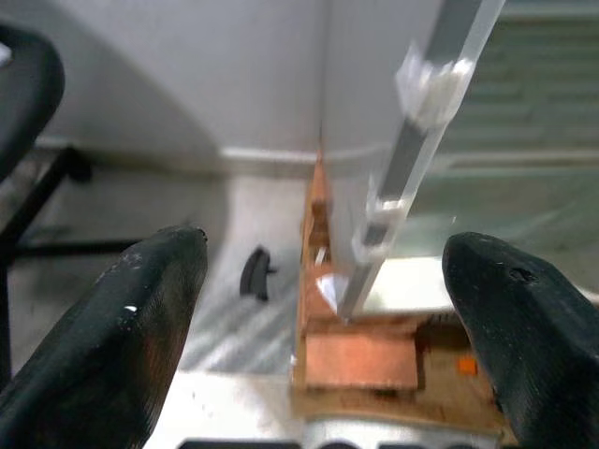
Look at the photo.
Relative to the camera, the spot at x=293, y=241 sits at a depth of 877 millimeters.
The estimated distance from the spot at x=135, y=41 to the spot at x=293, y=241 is 511 millimeters.
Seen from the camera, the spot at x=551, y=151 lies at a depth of 387 millimeters.
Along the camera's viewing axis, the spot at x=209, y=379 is 732 millimeters out.
